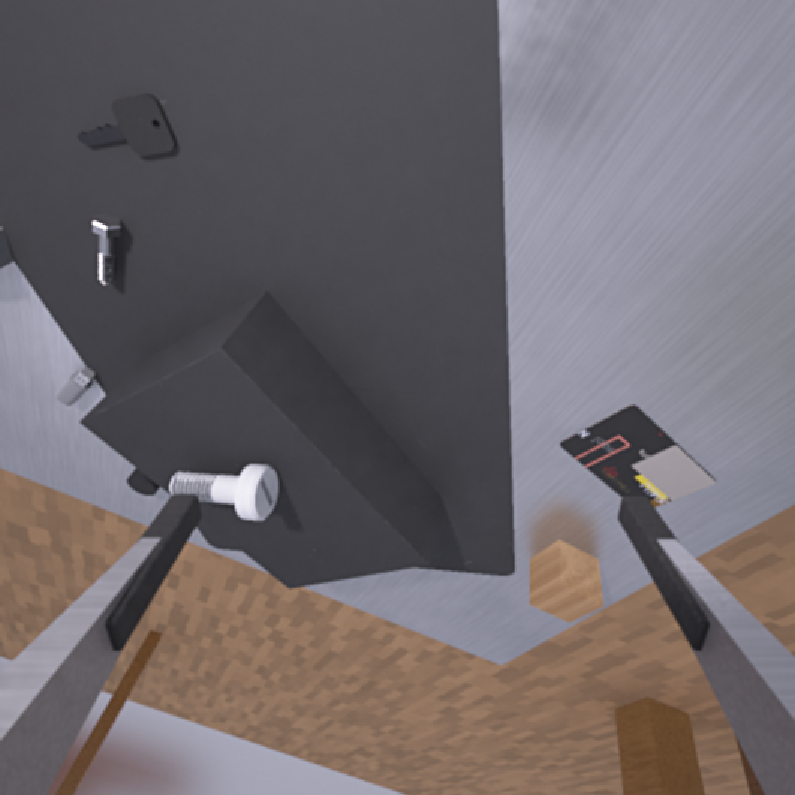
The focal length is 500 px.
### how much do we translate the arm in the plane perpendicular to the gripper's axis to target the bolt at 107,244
Needs 16.4 cm left and 3.9 cm up to point at the bolt at 107,244.

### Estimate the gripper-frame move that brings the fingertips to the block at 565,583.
Shift 10.7 cm right, 19.5 cm down and 16.5 cm forward.

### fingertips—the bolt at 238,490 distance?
17.3 cm, roughly.

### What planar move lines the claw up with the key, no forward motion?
Go 12.7 cm left and 9.4 cm up.

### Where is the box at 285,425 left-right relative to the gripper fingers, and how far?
About 6.8 cm left.

